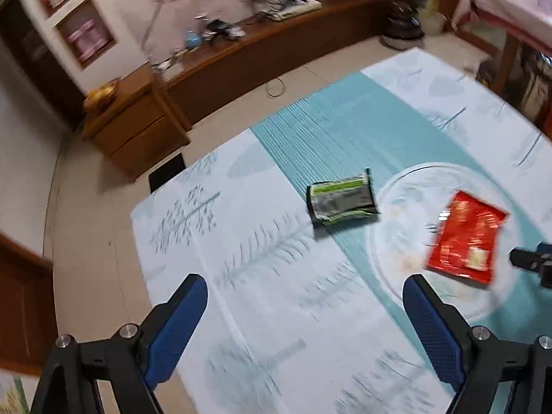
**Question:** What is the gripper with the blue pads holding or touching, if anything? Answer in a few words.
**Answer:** Nothing.

**Question:** Next: overall length of the green wrapper at pixel (341, 199).
**Answer:** about 79 mm

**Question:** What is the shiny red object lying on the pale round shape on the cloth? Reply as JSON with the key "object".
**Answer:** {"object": "packet"}

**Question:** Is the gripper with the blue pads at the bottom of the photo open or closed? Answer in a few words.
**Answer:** It is open.

**Question:** Which of the green wrapper at pixel (341, 199) and the wooden cabinet at pixel (137, 123) is the camera farther from?
**Answer:** the wooden cabinet

**Question:** Before I do anything, I need to know how wide the green wrapper at pixel (341, 199) is.
**Answer:** about 46 mm

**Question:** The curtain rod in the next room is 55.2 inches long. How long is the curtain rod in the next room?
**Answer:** The curtain rod in the next room is 55.2 inches long.

